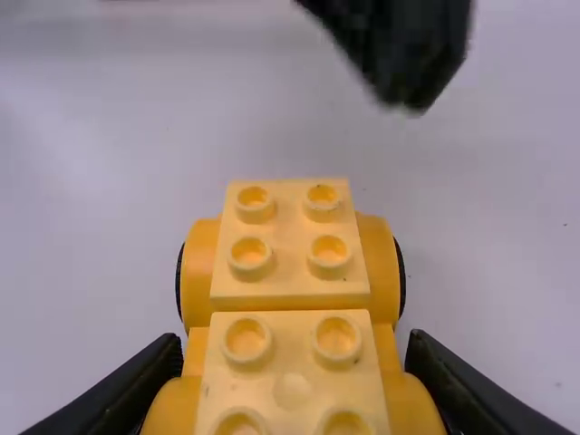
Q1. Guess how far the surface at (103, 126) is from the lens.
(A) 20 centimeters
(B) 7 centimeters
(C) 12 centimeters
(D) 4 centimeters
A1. (A)

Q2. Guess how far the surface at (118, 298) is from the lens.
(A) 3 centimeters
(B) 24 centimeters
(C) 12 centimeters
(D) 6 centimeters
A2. (C)

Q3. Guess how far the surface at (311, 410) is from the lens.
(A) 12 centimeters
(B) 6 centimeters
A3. (B)

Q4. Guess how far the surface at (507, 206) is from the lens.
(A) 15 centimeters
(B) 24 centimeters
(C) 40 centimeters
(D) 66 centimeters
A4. (A)

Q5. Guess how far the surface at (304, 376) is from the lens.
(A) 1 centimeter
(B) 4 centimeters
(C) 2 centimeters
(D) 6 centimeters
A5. (D)

